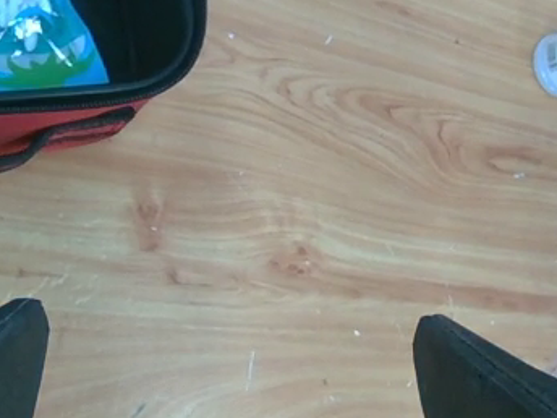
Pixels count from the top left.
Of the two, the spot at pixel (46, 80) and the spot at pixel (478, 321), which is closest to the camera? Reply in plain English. The spot at pixel (46, 80) sits closer.
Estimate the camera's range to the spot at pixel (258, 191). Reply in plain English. Estimated at 390 mm.
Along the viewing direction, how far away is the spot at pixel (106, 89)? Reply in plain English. It's 272 mm away.
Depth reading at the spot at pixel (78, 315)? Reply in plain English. It's 334 mm away.
